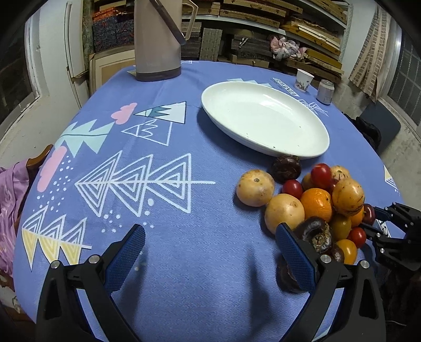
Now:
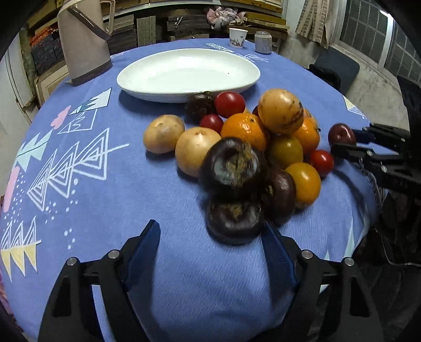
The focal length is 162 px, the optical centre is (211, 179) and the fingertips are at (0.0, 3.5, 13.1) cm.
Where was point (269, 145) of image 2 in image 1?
[331, 220]
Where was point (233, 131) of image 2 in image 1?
[313, 206]
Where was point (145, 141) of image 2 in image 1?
[240, 192]
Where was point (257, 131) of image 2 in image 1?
[329, 209]
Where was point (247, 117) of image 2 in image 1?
[324, 195]
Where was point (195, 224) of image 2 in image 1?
[269, 273]
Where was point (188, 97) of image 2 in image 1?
[276, 155]
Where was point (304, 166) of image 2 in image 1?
[350, 243]
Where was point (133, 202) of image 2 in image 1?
[219, 245]
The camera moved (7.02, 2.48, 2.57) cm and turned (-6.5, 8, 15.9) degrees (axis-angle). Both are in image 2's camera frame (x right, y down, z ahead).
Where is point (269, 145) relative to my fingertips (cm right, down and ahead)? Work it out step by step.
In image 1: (331, 220)
Lens distortion: too large to triangulate
Estimated depth ≈ 14.0 cm
Right of the camera ≈ 5.3 cm
Down from the camera ≈ -3.1 cm
From the fingertips = (right, down, depth) − fingertips = (5.3, -3.1, 14.0) − (0.0, 3.5, 13.1) = (5.3, -6.6, 0.9) cm
Between the fingers? no
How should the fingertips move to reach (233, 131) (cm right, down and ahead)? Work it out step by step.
In image 1: (313, 206)
Lens distortion: too large to triangulate
Estimated depth ≈ 13.5 cm
Right of the camera ≈ 2.0 cm
Down from the camera ≈ -4.1 cm
From the fingertips = (right, down, depth) − fingertips = (2.0, -4.1, 13.5) − (0.0, 3.5, 13.1) = (2.0, -7.6, 0.4) cm
Between the fingers? no
